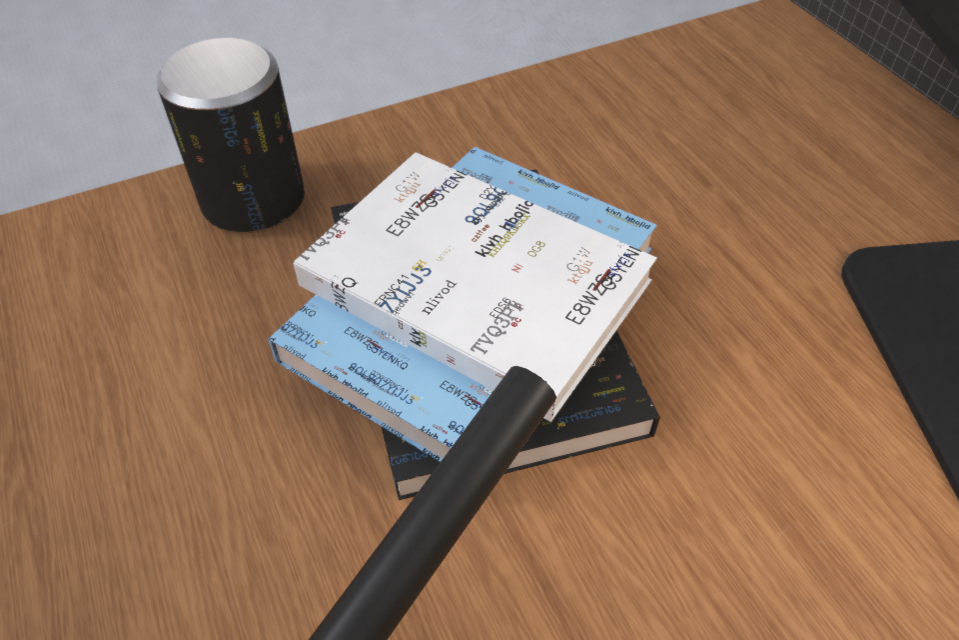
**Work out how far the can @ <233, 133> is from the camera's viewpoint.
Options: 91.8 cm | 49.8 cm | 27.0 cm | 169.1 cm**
49.8 cm

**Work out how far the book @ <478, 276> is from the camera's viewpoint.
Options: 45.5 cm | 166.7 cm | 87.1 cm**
45.5 cm

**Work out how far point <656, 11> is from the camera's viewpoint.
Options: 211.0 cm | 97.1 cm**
211.0 cm

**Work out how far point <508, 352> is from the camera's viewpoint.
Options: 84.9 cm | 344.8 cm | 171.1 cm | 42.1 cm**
42.1 cm

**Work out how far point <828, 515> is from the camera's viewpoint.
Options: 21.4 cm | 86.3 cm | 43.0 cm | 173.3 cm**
43.0 cm

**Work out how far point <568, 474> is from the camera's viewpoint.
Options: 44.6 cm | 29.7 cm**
44.6 cm

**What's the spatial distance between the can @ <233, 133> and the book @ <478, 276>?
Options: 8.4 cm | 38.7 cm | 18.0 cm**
18.0 cm

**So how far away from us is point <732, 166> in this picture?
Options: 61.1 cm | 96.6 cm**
61.1 cm

